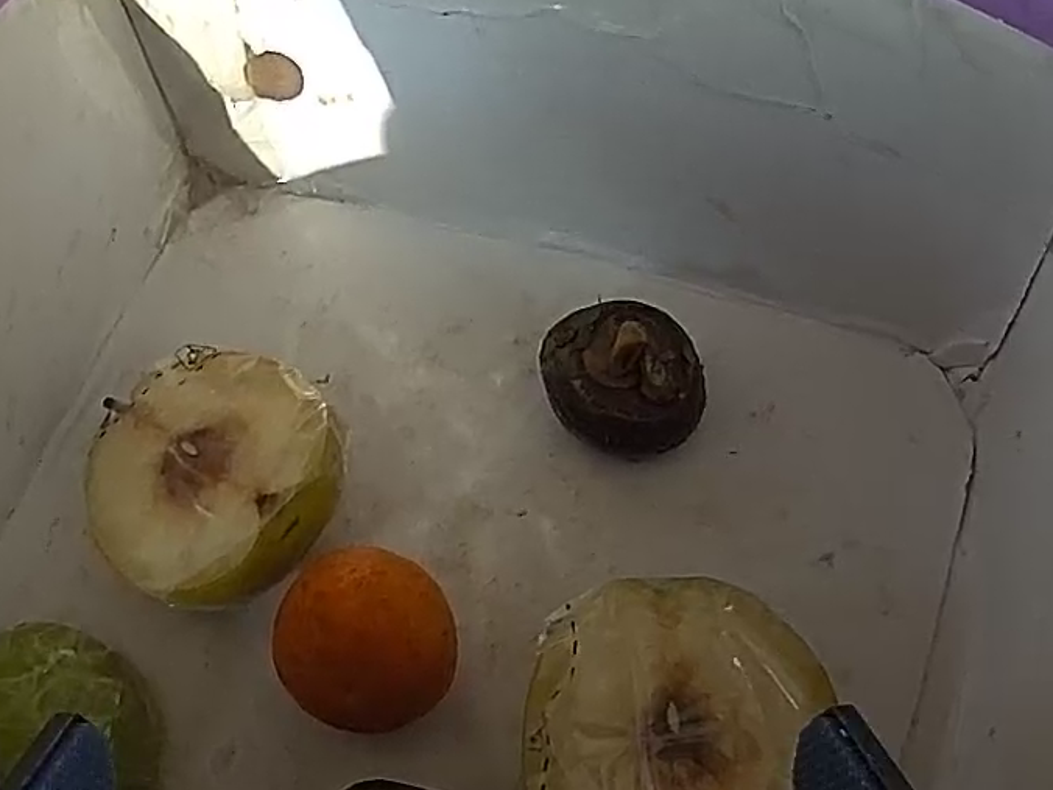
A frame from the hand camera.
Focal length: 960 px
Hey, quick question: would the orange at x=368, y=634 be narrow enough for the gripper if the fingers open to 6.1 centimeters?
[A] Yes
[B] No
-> A
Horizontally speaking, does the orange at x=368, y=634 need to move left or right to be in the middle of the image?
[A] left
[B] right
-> B
